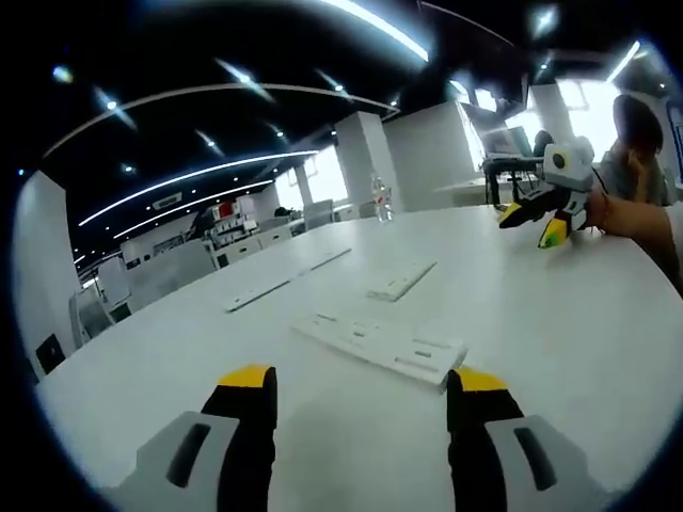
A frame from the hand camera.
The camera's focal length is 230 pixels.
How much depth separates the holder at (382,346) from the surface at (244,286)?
0.28 metres.
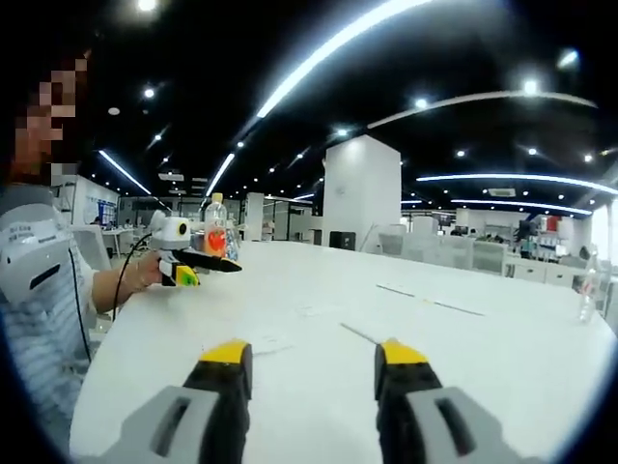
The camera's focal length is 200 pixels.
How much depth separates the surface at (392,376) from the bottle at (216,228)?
0.42 metres.
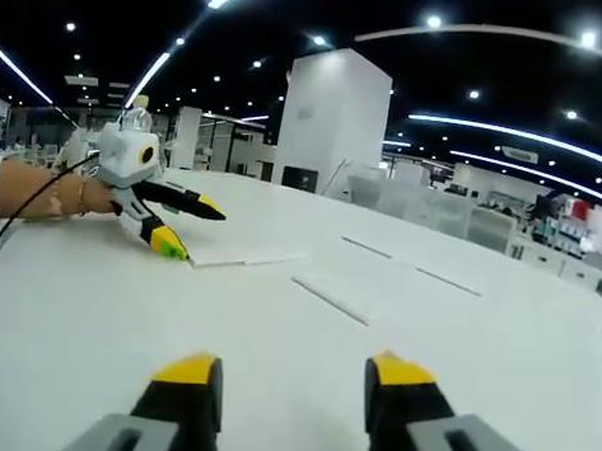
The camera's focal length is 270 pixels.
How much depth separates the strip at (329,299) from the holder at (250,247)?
0.12 metres.
